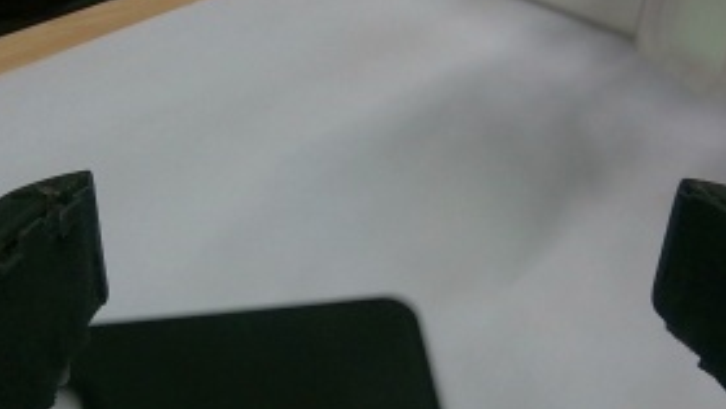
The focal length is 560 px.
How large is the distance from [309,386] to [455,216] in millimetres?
109

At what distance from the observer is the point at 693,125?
316 millimetres

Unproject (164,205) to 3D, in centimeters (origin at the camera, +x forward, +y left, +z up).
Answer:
(26.3, 9.5, -0.1)

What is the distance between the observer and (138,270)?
0.24 metres

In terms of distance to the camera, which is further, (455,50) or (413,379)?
(455,50)

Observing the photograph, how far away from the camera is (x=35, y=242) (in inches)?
2.62

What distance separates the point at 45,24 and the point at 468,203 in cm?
37.8

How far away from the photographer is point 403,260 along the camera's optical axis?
24.3 centimetres

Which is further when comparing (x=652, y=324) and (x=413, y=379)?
(x=652, y=324)

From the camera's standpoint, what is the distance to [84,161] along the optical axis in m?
0.28

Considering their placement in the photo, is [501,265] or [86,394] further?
[501,265]

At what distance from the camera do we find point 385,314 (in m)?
0.21

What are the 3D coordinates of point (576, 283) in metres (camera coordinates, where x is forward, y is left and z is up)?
(0.237, -0.087, -0.032)

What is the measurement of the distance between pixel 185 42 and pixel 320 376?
270mm

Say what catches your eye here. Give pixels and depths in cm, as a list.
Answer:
- phone [270,397]: 18.7 cm

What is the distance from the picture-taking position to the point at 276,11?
0.41 m

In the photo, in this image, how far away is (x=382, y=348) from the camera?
0.20m

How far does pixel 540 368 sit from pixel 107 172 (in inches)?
8.66
